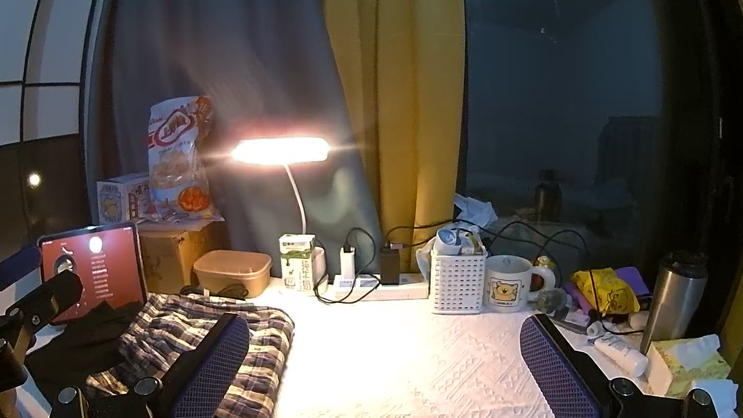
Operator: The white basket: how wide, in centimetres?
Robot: 9.3 centimetres
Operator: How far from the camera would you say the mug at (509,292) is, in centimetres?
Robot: 53.6 centimetres
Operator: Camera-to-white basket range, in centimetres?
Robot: 54.6 centimetres
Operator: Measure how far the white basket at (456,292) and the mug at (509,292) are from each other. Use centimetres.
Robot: 9.6 centimetres
